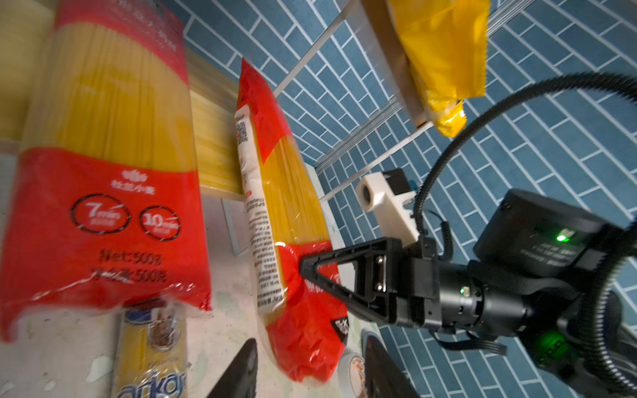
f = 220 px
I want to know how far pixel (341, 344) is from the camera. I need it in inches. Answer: Roughly 6 in from the viewpoint.
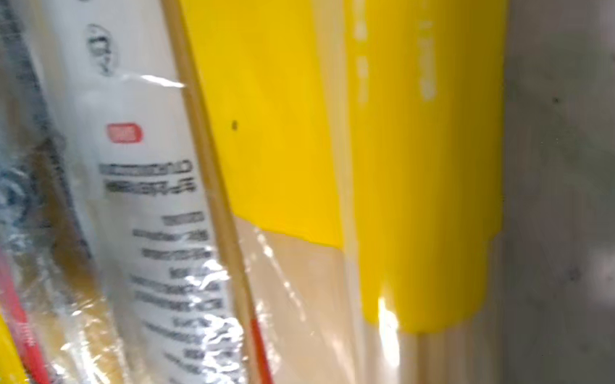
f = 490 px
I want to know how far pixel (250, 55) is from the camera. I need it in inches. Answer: Roughly 4 in from the viewpoint.
